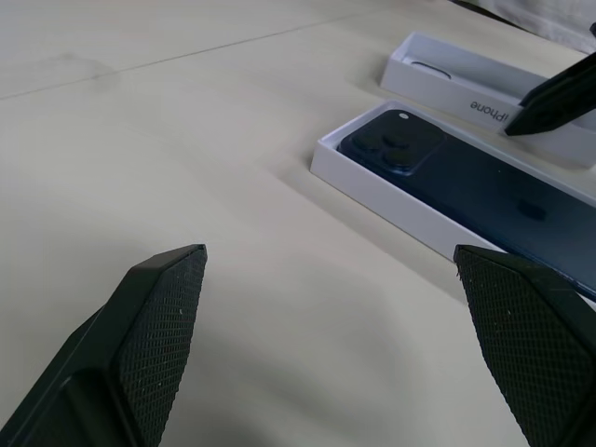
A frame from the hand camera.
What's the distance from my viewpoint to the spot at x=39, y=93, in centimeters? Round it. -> 21 centimeters
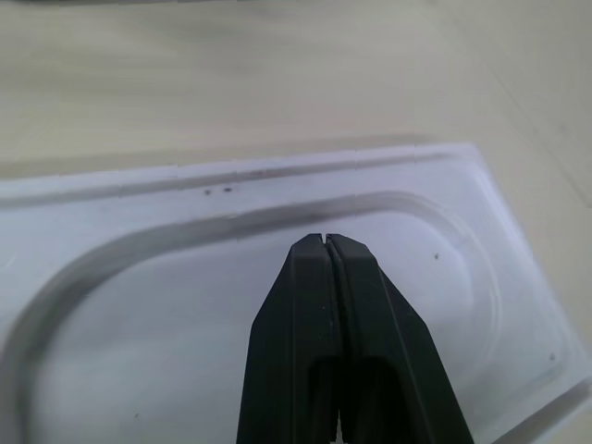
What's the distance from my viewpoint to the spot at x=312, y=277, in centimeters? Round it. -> 7 centimeters
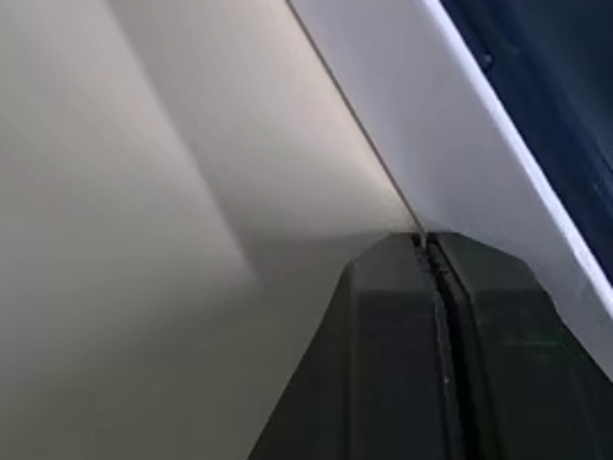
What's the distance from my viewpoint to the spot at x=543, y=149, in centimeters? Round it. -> 9 centimeters
